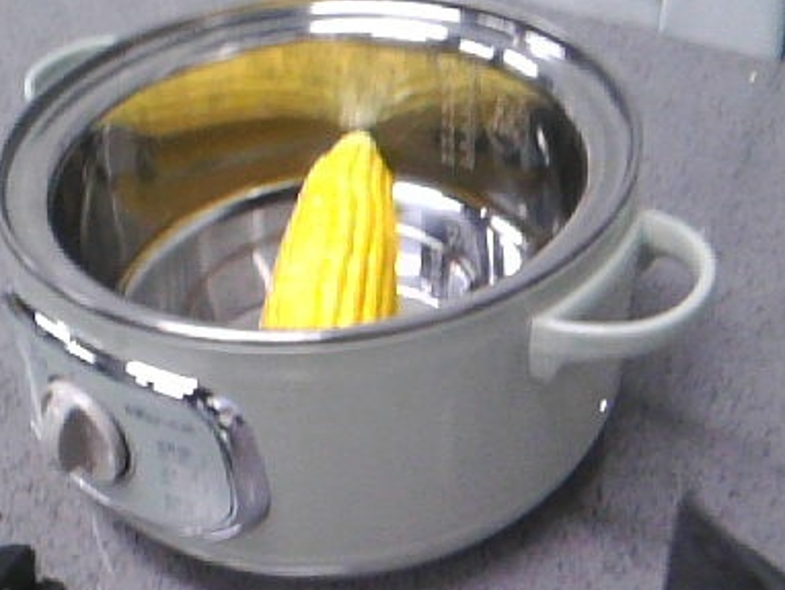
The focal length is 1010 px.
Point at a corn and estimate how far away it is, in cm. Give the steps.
Location: (335, 266)
Edge pixels: (286, 230), (395, 230)
Size in the image = 395 − 286 = 109 px
True size ≈ 4.5 cm
Distance from the camera = focal length × true size ÷ size in the image = 1010 × 4.5 ÷ 109 = 41.7 cm
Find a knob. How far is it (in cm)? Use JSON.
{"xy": [81, 438], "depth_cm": 33.8}
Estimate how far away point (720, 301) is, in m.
0.500
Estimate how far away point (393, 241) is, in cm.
41.8
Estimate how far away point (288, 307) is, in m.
0.371
